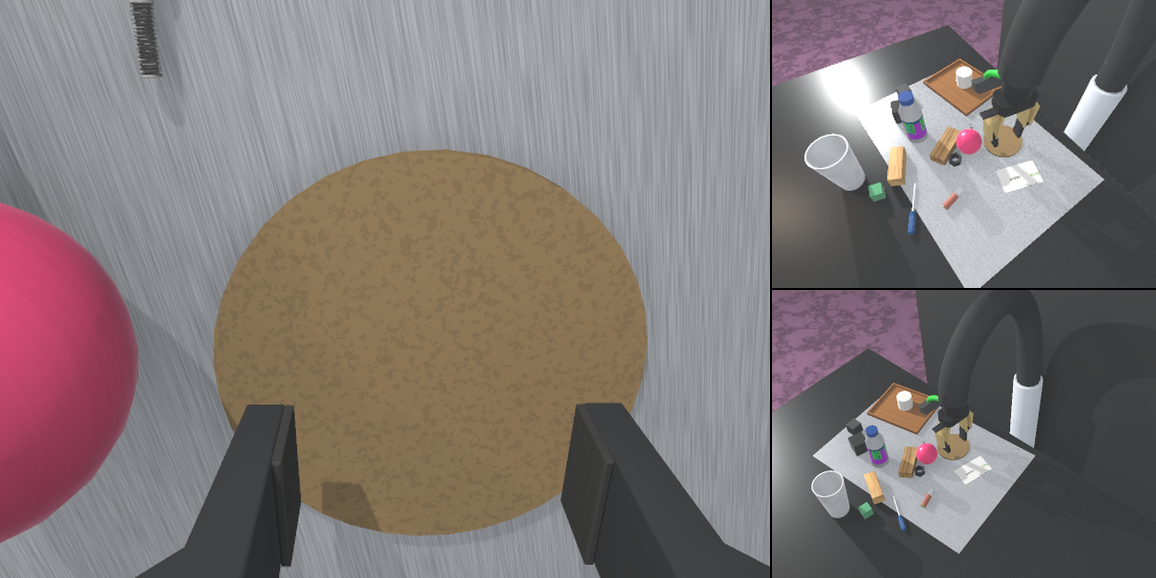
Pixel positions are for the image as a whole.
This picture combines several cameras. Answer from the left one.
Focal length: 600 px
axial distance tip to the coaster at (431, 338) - 1.7 centimetres
